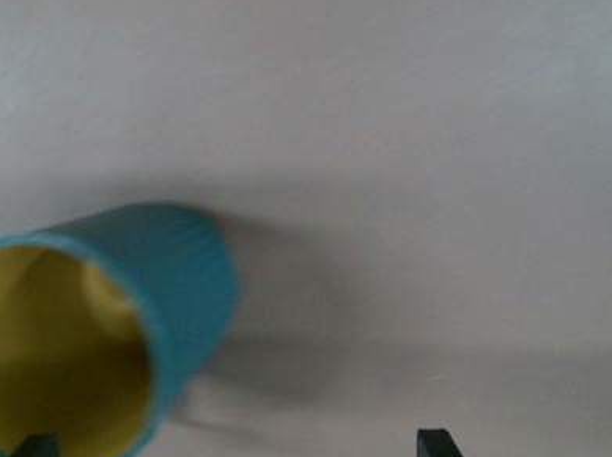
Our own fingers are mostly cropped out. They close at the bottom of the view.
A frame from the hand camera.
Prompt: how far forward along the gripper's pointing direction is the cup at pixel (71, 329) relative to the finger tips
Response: 10.3 cm

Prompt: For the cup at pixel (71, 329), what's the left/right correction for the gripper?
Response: 7.9 cm left

